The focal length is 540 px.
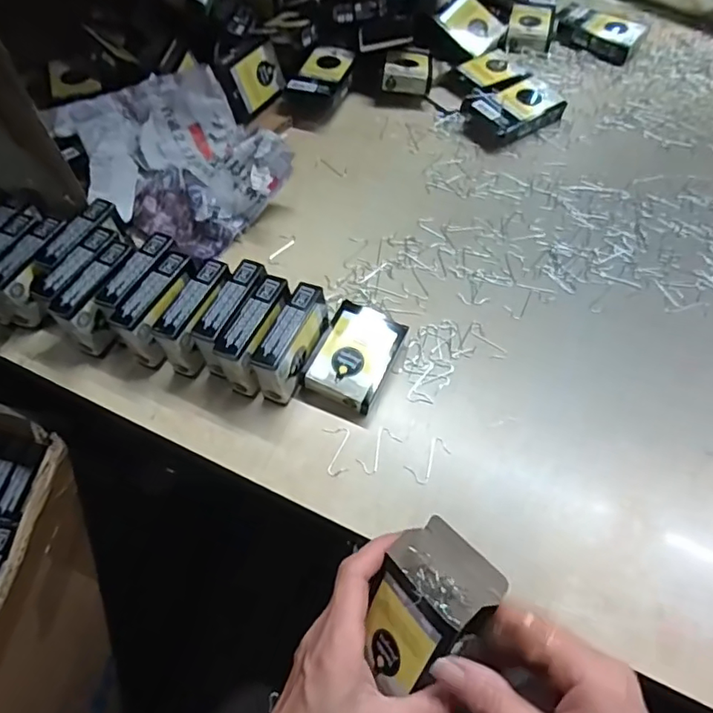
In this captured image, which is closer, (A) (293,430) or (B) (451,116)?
(A) (293,430)

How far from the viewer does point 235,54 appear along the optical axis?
1.730ft

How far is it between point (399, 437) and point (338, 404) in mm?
51

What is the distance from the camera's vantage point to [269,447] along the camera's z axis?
0.38 metres

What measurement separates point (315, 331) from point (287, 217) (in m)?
0.16

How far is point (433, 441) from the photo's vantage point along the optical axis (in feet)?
1.26

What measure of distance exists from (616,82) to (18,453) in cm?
72.0

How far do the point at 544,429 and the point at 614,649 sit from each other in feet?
0.46

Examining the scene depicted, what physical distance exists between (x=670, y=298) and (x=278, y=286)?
1.054ft

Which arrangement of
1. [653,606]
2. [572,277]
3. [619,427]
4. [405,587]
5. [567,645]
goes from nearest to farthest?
1. [567,645]
2. [405,587]
3. [653,606]
4. [619,427]
5. [572,277]

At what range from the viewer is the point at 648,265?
1.526 feet

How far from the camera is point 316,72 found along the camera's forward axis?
22.34 inches

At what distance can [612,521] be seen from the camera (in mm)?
354

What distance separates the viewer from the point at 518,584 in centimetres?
33.4

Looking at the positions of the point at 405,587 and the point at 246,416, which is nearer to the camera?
the point at 405,587

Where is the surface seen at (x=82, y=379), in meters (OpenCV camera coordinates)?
(-0.208, 0.017, 0.409)

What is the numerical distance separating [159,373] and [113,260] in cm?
9.0

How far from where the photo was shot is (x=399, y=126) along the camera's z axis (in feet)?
1.84

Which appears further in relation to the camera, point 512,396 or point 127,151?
point 127,151

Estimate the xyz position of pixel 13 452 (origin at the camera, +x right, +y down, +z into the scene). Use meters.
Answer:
(-0.310, 0.087, 0.490)

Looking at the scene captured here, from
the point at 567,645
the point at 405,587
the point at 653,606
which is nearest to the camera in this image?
the point at 567,645

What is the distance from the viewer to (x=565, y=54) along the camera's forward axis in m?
0.62

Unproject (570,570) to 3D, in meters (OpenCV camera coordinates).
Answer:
(0.134, 0.134, 0.338)
